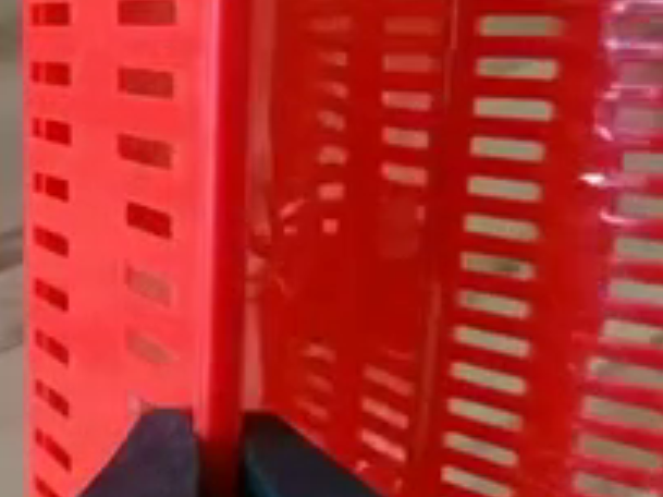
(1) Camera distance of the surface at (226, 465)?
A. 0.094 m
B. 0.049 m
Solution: A. 0.094 m
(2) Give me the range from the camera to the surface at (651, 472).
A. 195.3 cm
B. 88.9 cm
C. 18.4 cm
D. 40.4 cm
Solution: C. 18.4 cm
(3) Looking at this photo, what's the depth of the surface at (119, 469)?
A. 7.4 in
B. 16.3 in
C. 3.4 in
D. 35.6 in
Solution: C. 3.4 in
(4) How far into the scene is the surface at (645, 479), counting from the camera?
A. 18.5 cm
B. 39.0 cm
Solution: A. 18.5 cm
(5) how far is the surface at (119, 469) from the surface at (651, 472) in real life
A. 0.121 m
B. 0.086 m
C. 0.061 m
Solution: A. 0.121 m
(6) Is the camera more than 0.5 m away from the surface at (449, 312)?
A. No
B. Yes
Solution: A. No
